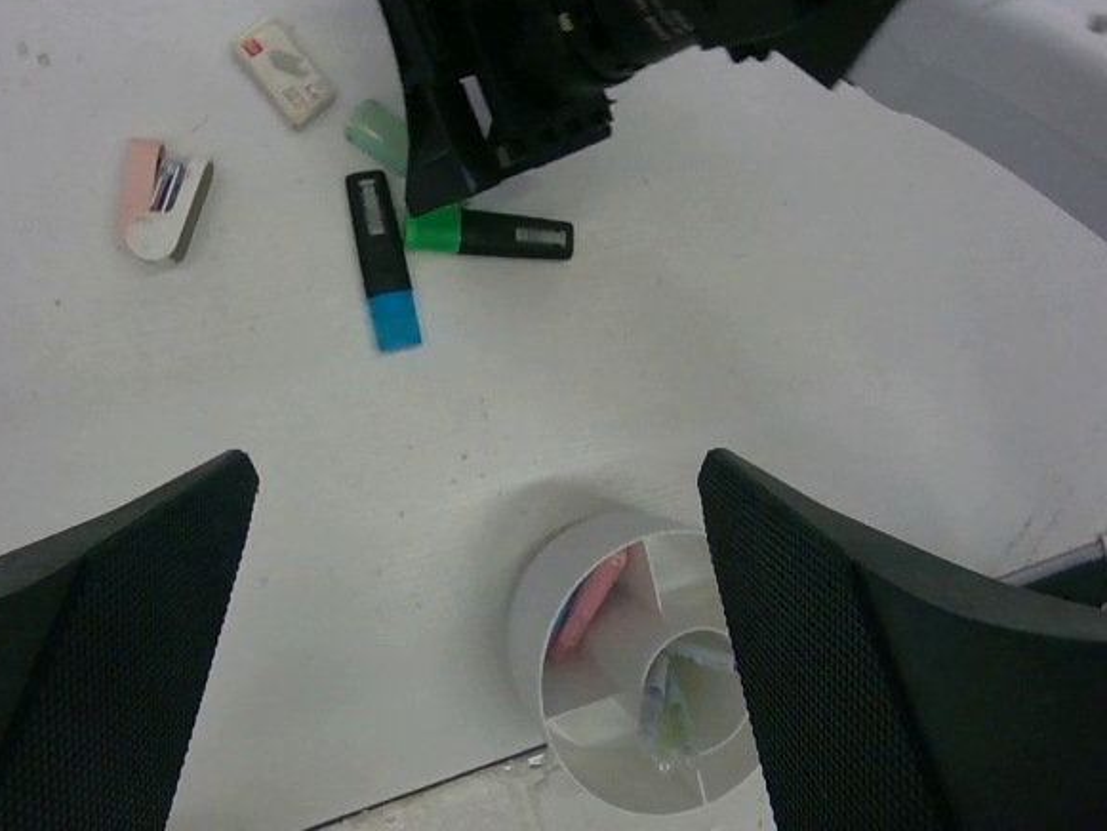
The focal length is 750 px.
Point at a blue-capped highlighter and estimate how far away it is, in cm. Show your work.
Location: (376, 225)
Edges: (365, 172), (400, 349)
Span in the image = √((400 − 365)² + (349 − 172)²) = 180 px
Actual span ≈ 10.5 cm
Distance from the camera = focal length × actual span / span in the image = 750 × 10.5 / 180 = 43.8 cm
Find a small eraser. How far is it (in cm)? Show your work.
Location: (282, 69)
Edges: (250, 28), (318, 112)
Span in the image = √((318 − 250)² + (112 − 28)²) = 108 px
Actual span ≈ 5.9 cm
Distance from the camera = focal length × actual span / span in the image = 750 × 5.9 / 108 = 41.0 cm
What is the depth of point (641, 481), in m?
0.48
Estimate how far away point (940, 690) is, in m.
0.07
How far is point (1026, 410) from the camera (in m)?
0.56
